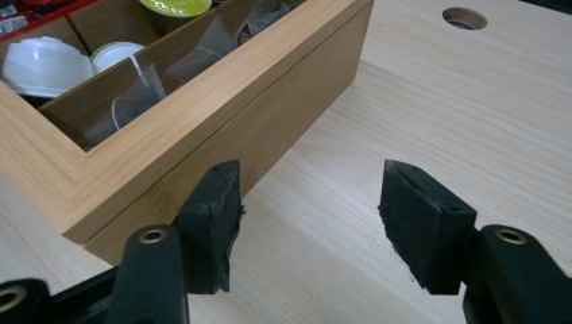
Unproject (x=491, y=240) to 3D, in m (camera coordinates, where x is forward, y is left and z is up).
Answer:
(0.064, -0.045, -0.017)

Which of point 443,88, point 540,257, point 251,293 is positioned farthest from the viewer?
point 443,88

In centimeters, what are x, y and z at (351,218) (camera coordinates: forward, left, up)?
(19.3, -4.3, -3.7)

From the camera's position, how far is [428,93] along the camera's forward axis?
264 mm

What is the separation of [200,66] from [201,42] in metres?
0.02

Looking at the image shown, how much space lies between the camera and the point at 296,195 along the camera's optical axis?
202mm

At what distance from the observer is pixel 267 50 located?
153mm

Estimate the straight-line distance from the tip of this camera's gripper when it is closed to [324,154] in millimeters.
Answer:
112

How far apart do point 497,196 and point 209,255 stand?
212 millimetres

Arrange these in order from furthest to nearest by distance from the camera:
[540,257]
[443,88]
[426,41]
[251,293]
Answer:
[426,41], [443,88], [251,293], [540,257]

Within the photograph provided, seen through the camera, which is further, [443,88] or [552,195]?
[443,88]

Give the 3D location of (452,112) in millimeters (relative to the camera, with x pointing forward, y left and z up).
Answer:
(250, -143, 42)

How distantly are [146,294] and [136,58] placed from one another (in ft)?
0.52

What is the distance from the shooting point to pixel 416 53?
0.30 m

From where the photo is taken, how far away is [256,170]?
0.643 ft

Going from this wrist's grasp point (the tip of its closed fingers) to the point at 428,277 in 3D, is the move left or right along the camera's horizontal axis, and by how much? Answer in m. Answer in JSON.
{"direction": "right", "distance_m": 0.028}

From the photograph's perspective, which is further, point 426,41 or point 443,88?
point 426,41

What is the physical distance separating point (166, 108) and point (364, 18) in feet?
0.54

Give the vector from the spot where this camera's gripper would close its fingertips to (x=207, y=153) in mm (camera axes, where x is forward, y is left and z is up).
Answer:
(26, 46, 11)

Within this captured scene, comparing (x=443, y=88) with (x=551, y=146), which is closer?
(x=551, y=146)

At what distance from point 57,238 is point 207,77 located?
144 mm

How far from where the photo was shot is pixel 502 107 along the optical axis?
0.837ft

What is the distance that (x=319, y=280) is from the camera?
0.17 m

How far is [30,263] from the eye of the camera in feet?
0.57

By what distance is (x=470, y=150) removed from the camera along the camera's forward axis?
0.742 feet

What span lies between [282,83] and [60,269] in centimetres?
17.0

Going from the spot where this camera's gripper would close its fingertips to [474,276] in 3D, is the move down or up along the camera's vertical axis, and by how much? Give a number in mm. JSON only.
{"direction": "down", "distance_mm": 21}
